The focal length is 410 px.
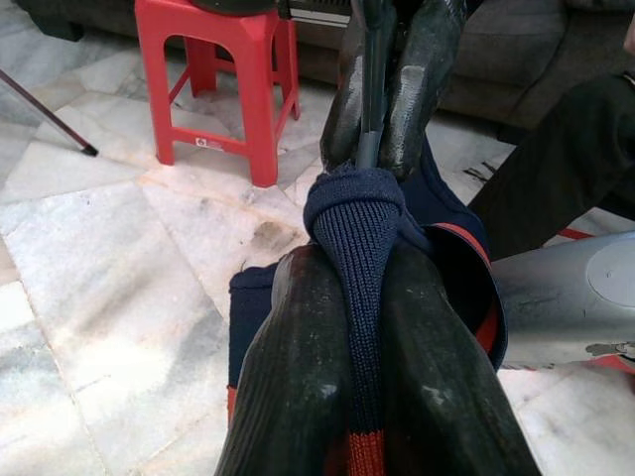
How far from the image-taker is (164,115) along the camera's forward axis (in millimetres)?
1007

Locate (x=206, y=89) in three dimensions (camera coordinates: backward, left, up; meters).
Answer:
(-1.299, 0.370, 0.475)

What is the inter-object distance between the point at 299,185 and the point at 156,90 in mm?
431

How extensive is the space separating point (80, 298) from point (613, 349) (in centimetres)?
97.1

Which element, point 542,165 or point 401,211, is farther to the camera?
point 542,165

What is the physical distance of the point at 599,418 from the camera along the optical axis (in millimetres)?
942

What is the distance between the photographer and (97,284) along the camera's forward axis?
36.28 inches

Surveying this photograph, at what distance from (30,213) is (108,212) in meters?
0.184

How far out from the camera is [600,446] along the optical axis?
91.0 cm

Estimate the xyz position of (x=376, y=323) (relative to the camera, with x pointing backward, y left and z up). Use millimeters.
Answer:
(-67, -9, -14)

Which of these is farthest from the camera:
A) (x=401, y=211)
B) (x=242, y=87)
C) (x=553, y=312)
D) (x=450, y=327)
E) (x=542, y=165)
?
(x=242, y=87)

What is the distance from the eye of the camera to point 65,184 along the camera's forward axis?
105.3 centimetres

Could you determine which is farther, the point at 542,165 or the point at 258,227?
the point at 258,227

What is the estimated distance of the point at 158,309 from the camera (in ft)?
2.972

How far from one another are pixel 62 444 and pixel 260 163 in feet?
2.416

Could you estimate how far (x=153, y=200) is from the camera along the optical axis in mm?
1058

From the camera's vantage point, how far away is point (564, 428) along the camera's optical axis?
920mm

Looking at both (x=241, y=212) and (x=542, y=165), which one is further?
(x=241, y=212)

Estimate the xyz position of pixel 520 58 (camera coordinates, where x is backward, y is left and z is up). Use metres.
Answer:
(-1.033, -0.510, 0.460)

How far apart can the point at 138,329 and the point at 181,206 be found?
1.102ft

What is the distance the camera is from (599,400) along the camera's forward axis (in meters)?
0.964

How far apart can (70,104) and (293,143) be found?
2.226 ft

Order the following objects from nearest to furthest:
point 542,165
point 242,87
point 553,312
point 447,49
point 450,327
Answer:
point 450,327, point 447,49, point 553,312, point 542,165, point 242,87
